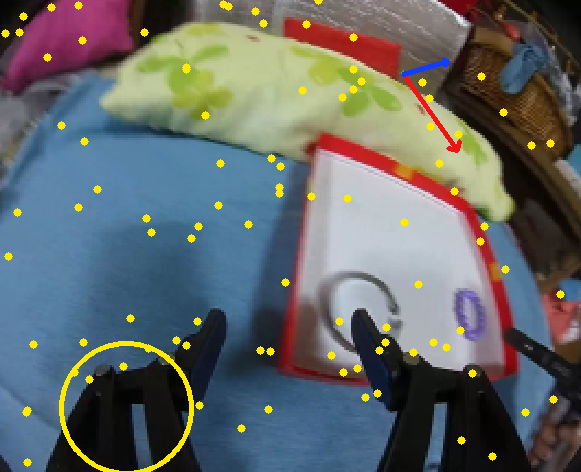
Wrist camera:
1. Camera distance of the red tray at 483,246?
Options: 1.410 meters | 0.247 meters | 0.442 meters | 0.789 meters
0.247 meters
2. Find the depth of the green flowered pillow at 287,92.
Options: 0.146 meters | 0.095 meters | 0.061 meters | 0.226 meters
0.226 meters
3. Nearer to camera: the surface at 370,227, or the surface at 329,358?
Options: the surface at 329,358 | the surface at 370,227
the surface at 329,358
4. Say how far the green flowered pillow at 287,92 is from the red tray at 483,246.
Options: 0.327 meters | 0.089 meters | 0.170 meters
0.327 meters
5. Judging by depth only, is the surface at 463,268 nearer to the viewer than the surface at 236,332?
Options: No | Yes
No
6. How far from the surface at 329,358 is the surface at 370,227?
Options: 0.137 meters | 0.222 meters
0.137 meters
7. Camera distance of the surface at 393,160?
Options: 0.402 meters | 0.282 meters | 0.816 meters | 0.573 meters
0.282 meters
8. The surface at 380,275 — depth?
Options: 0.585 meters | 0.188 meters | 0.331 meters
0.188 meters
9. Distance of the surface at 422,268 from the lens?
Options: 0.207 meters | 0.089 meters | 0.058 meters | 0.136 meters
0.207 meters
